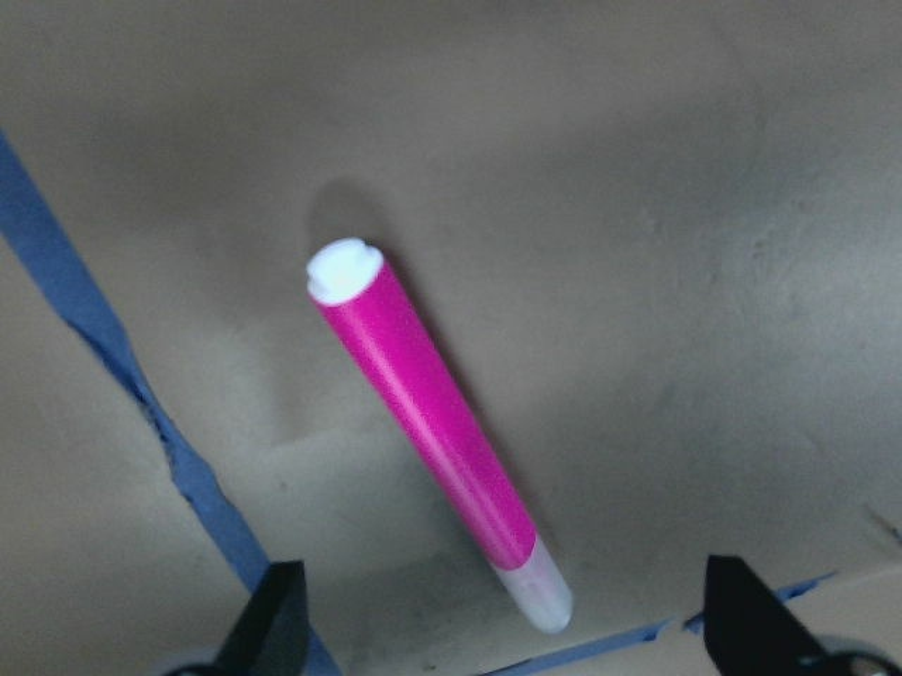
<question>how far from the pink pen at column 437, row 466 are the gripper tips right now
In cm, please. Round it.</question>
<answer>4 centimeters</answer>
